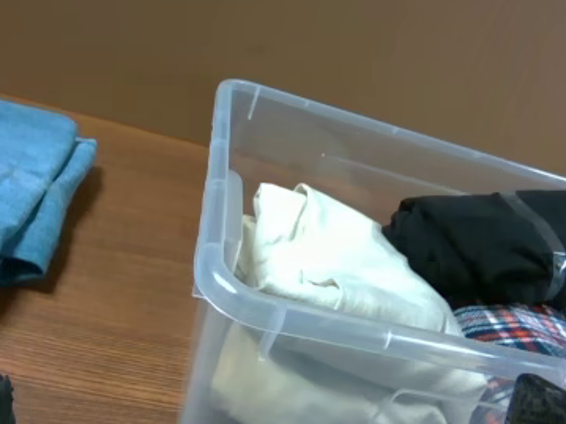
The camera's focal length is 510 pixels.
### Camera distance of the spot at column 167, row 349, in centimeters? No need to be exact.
roughly 32 centimeters

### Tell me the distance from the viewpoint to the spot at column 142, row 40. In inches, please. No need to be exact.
roughly 21 inches

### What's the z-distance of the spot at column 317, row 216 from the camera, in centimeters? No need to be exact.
roughly 37 centimeters

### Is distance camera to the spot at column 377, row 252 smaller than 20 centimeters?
no

